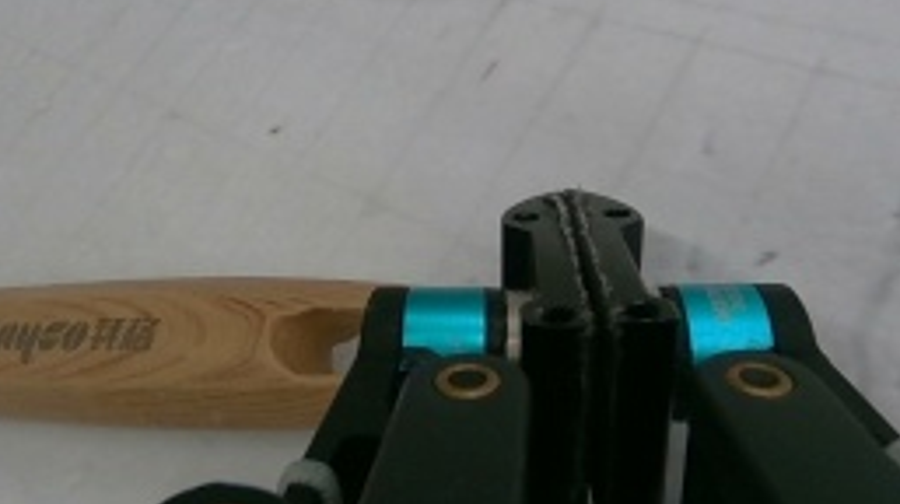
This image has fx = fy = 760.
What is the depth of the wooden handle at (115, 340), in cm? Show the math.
Physical span: about 2.1 cm
Opposite edges: (115, 285), (115, 421)
Span in pixels = 421 - 285 = 136 px
Distance = focal length * physical span / span in pixels = 760 * 2.1 / 136 = 11.7 cm
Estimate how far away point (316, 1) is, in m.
0.162
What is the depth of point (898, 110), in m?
0.108
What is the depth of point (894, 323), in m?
0.095
